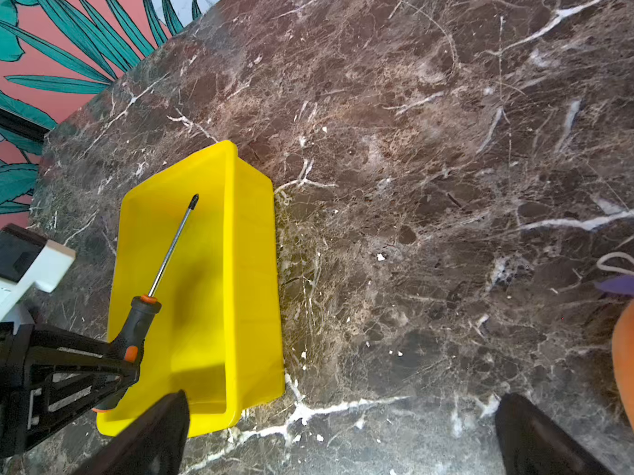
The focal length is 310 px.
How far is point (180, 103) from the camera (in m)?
0.503
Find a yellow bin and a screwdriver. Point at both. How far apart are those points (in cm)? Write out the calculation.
Yellow bin: pixel (212, 346), depth ≈ 34.5 cm
Screwdriver: pixel (126, 346), depth ≈ 27.3 cm
Difference in the image plane ≈ 5.3 cm
Depth difference = 34.5 - 27.3 = 7.2 cm
Distance = √(difference in the image plane² + depth difference²) = √(5.3² + 7.2²) = 8.9 cm
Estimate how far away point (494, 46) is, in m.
0.282
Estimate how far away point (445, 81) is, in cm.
29.6
